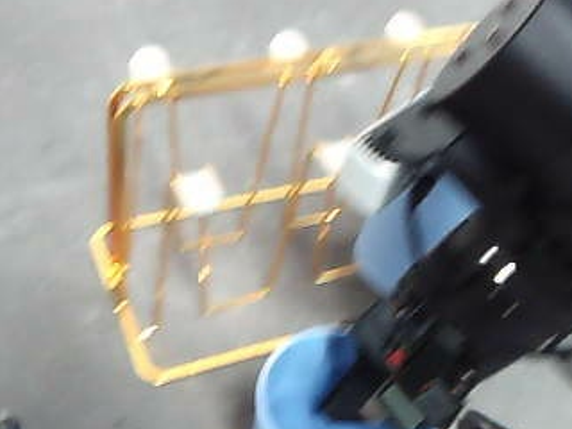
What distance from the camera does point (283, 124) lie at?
2.168ft

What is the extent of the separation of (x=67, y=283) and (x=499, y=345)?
0.298 m

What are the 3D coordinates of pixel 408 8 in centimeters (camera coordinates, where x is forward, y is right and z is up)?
(79.3, 11.5, 19.4)

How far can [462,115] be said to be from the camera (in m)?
0.306

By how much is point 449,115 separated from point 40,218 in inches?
13.33

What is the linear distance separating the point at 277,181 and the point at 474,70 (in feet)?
1.075

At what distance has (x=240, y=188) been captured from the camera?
0.605 metres

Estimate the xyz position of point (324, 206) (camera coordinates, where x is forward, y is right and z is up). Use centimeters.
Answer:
(60.5, 2.8, 0.6)

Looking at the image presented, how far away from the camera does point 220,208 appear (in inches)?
23.15

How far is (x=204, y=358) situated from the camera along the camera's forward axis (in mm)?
499

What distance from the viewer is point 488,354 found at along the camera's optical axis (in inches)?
13.24

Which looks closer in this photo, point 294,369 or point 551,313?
point 551,313

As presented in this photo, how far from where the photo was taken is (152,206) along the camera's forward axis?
1.900 ft

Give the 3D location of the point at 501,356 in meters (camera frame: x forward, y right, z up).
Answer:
(0.337, 0.089, -0.059)

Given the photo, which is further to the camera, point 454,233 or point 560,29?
point 454,233

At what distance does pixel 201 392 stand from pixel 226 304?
0.069 metres

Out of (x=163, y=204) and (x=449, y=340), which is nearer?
(x=449, y=340)

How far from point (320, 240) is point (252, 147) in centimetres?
10.8

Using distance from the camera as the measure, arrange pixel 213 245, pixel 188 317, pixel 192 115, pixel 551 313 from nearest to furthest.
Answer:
pixel 551 313 < pixel 188 317 < pixel 213 245 < pixel 192 115

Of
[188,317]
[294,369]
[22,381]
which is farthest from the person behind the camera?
[188,317]

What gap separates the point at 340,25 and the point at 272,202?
23.6 cm

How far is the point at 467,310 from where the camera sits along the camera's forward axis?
0.336m

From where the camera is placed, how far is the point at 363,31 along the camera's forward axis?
29.88 inches
